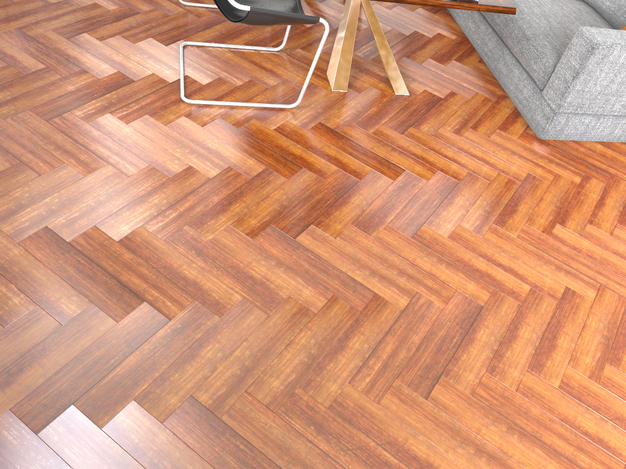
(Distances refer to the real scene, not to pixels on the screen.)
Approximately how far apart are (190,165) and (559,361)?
1.89m

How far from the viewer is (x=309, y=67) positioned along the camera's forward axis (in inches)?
137

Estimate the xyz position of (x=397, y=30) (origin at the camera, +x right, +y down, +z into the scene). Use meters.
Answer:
(0.63, -1.62, 4.07)

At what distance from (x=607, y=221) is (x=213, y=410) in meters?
2.33

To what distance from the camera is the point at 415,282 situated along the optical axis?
2405mm

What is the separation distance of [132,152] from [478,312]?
1793 millimetres

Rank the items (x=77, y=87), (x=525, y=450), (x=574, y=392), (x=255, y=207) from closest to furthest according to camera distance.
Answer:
1. (x=525, y=450)
2. (x=574, y=392)
3. (x=255, y=207)
4. (x=77, y=87)

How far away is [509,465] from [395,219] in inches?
47.6

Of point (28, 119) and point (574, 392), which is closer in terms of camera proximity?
point (574, 392)

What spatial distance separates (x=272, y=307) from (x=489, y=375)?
0.90 meters

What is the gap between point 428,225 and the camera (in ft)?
8.75

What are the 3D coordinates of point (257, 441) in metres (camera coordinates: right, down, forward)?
(-0.18, 0.65, 1.81)

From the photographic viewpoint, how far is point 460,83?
12.1ft

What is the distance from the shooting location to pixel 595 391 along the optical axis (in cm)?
218

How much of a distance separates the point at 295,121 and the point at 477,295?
55.1 inches

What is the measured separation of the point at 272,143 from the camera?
9.49 ft

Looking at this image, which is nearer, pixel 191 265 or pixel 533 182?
pixel 191 265

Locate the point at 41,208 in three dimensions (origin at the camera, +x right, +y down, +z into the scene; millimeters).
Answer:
(-1164, -162, 2322)

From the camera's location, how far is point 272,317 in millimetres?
2152

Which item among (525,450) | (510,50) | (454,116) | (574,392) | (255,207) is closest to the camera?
(525,450)

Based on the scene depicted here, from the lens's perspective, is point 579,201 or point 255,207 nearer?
point 255,207

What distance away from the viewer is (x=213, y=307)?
7.00 ft

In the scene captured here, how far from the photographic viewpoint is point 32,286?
6.76 ft
